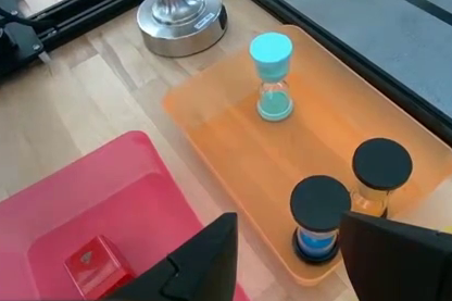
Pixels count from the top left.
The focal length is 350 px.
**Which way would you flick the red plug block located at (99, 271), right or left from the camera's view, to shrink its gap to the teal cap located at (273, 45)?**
Right.

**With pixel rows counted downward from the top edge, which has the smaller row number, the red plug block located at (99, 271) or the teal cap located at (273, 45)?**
The teal cap.

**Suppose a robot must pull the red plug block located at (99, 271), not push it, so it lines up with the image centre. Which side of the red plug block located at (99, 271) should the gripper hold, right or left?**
Right.

